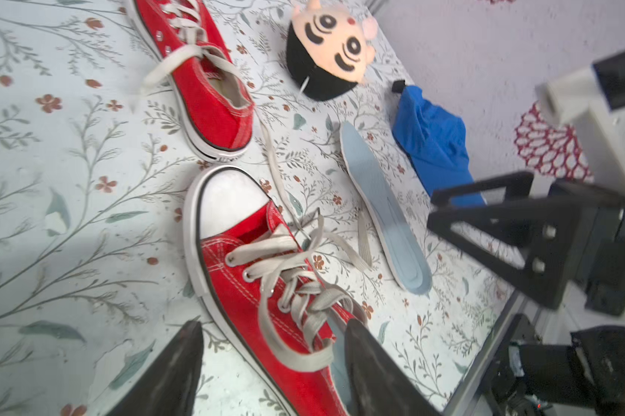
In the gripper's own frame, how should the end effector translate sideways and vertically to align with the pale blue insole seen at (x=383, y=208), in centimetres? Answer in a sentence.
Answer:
The gripper should go 14.2 centimeters to the right and 8.7 centimeters down.
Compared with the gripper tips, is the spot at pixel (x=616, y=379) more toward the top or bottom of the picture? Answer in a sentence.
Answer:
The spot at pixel (x=616, y=379) is nearer the bottom of the picture than the gripper tips.
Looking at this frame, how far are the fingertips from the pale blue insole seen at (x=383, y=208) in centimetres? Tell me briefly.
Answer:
My estimate: 28.4 centimeters.
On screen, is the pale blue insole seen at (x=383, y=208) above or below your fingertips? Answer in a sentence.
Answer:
The pale blue insole seen at (x=383, y=208) appears above the fingertips in the 2D image.
